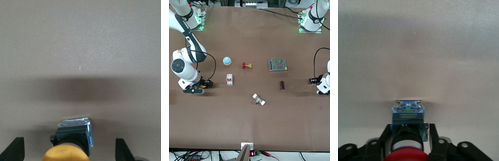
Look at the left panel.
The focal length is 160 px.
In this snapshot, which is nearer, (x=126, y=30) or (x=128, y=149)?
(x=128, y=149)

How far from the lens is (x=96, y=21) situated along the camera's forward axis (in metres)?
0.177

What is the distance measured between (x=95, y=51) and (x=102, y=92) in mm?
49

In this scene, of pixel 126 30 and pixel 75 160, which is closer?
pixel 75 160

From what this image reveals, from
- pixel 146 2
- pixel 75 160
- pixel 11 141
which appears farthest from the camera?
pixel 11 141

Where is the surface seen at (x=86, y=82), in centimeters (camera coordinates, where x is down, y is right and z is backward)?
(0.3, 0.8, -18.4)

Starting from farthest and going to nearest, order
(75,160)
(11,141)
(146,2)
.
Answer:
(11,141) → (146,2) → (75,160)

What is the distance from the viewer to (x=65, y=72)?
0.606 ft

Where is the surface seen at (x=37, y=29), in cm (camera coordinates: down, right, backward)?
(-5.9, -5.0, -18.3)

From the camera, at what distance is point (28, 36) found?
0.606ft

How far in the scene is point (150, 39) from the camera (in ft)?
0.569

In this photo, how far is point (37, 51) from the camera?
0.608ft

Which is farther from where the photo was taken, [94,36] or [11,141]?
[11,141]

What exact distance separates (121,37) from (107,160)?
0.149 meters

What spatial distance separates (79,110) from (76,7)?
0.119 metres

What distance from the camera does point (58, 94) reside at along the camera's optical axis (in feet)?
0.616

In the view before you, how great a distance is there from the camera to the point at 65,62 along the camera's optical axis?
0.603 ft

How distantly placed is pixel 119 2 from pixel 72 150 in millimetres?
159

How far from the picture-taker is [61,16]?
0.179m

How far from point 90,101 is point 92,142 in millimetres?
49

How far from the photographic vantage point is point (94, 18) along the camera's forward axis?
0.177 meters

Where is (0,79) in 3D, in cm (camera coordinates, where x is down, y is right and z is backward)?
(-0.1, -9.9, -19.2)

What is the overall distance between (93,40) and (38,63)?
0.071 metres
